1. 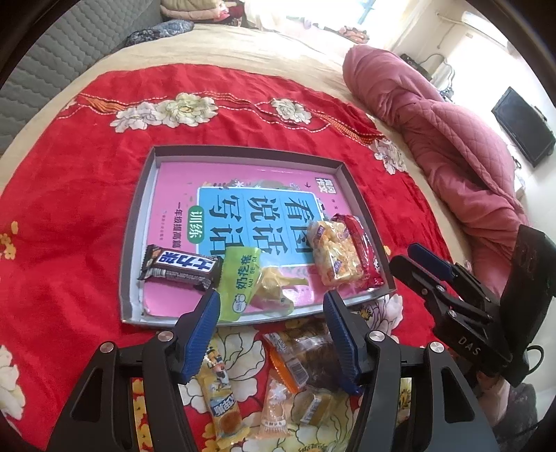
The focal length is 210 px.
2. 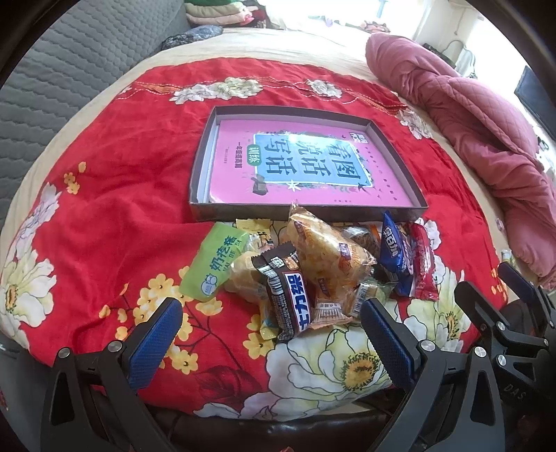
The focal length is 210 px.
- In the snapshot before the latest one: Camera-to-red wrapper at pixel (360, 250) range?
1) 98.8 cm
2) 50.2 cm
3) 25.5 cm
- 3
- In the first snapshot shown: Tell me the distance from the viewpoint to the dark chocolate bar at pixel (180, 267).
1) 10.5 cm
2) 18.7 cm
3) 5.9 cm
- 2
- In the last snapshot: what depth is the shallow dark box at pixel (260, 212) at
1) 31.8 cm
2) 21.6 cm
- 2
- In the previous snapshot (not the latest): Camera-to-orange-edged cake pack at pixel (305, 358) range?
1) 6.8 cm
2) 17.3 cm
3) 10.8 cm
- 2
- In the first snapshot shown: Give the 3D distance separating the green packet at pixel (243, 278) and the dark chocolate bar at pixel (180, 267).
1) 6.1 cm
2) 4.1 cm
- 1
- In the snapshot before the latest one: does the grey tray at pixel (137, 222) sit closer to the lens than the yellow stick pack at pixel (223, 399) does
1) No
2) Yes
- 1
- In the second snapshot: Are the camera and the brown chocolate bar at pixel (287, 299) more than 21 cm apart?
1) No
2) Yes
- 1
